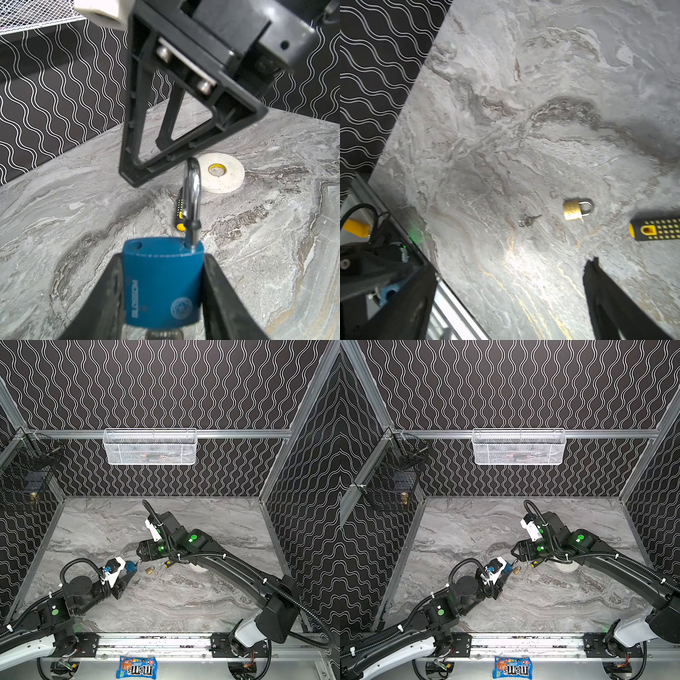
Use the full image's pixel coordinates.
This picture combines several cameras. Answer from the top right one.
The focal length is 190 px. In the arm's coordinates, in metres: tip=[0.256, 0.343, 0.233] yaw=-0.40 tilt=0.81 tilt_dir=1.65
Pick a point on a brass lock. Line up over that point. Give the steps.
Brass lock: at (573, 210)
Where the gripper would land: (571, 232)
Error right in the image: about 0.007 m
Error up in the image: about 0.031 m
Image right, in the arm's axes = (cos(yaw), sin(yaw)) = (cos(-0.40), sin(-0.40)) = (0.921, -0.389)
Image up, in the arm's axes = (-sin(yaw), cos(yaw)) = (0.389, 0.921)
Move = error right * image right + error up * image up = 0.007 * (0.921, -0.389) + 0.031 * (0.389, 0.921) = (0.019, 0.026) m
New position = tip + move = (0.256, 0.343) + (0.019, 0.026) = (0.275, 0.369) m
Distance to move = sqrt(0.019^2 + 0.026^2) = 0.032 m
Lined up to begin with (within 0.02 m)? 0.032 >= 0.02, so no
